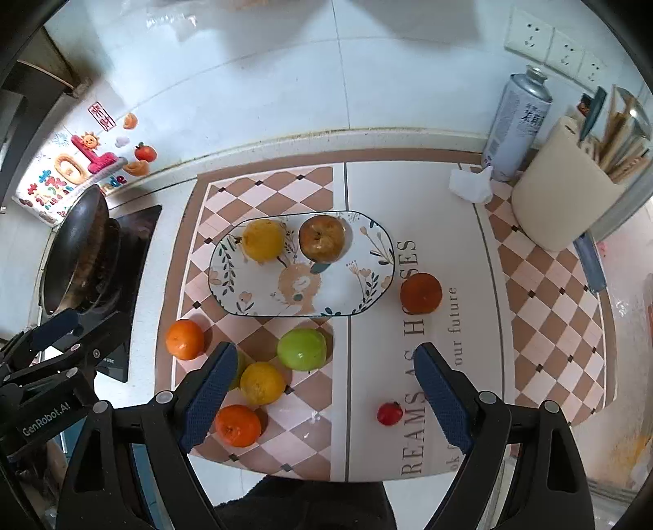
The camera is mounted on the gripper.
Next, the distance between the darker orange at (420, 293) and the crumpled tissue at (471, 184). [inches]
approximately 9.9 inches
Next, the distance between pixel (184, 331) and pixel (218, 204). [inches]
approximately 10.3 inches
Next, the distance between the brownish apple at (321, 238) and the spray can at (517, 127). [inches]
approximately 14.8 inches
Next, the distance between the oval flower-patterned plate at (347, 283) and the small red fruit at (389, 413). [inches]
approximately 7.3 inches
